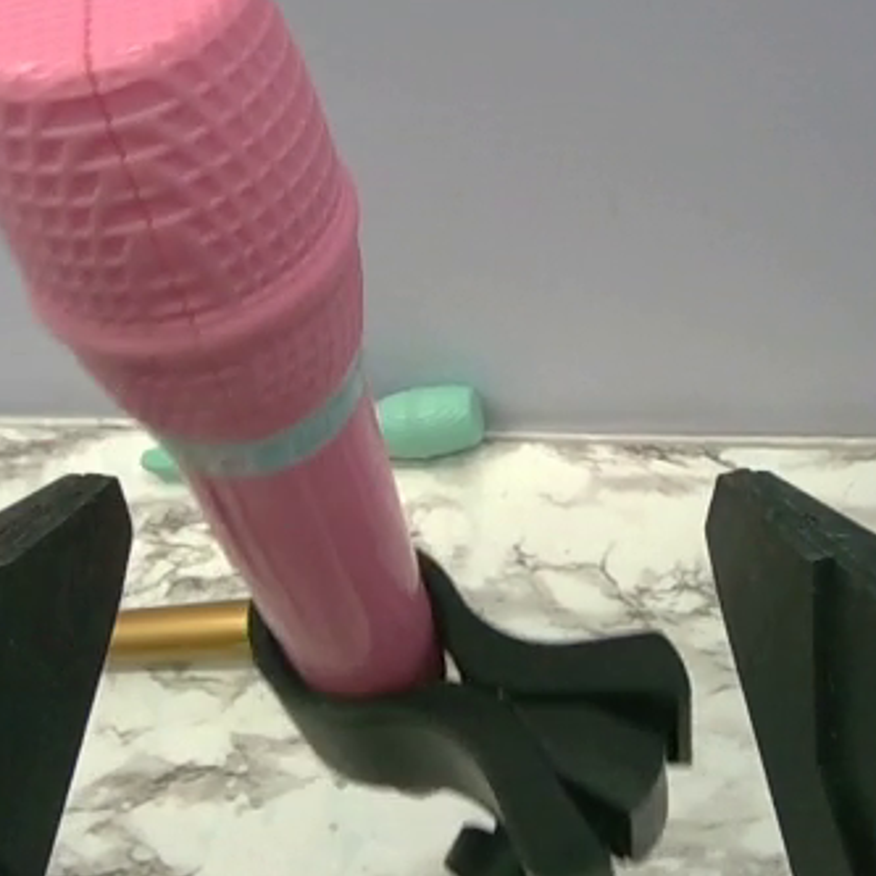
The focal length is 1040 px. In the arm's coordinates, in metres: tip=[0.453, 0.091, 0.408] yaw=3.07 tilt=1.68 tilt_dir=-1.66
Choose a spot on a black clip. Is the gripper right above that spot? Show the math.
Black clip: at (495, 714)
Where the gripper would land: (516, 738)
Offset right in the image ≈ -0.004 m
Offset up in the image ≈ 0.006 m
Image right, in the arm's axes = (cos(yaw), sin(yaw)) = (cos(3.07), sin(3.07)) = (-0.997, 0.072)
Image up, in the arm's axes = (-sin(yaw), cos(yaw)) = (-0.072, -0.997)
Move = offset right × image right + offset up × image up = -0.004 × (-0.997, 0.072) + 0.006 × (-0.072, -0.997) = (0.004, -0.006) m
Target = tip + move = (0.453, 0.091) + (0.004, -0.006) = (0.457, 0.085) m
Distance to move = √(0.004² + (-0.006)²) = 0.007 m
Lined up (within 0.02 m)? 0.007 < 0.02, so yes
